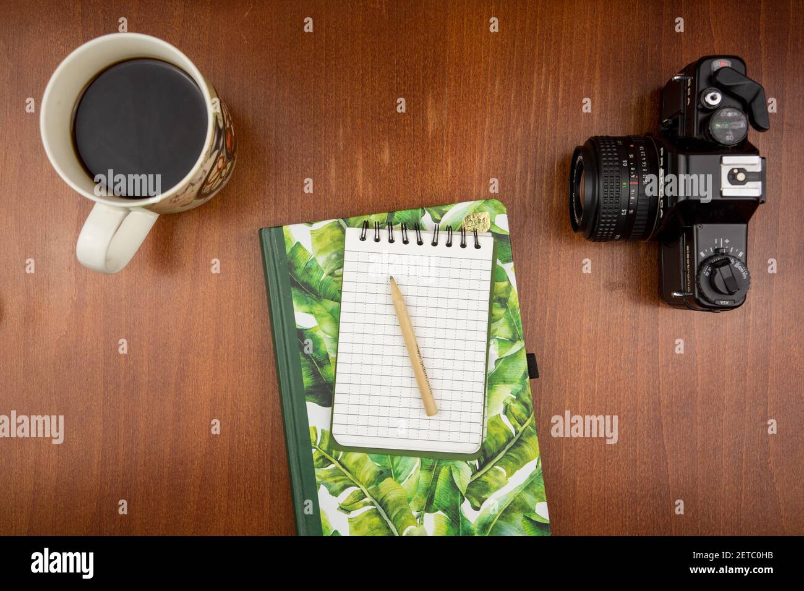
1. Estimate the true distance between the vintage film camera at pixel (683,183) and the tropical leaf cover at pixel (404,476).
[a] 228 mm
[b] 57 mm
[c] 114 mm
a
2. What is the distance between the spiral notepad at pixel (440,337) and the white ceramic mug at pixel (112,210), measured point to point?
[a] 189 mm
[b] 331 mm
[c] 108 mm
a
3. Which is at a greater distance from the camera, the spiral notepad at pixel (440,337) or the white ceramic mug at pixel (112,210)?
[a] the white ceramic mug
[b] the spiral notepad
b
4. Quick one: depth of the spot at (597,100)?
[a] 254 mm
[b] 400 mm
b
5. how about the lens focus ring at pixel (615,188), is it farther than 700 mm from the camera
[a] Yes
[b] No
b
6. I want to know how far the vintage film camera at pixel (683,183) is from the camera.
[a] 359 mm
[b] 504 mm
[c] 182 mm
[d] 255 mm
a
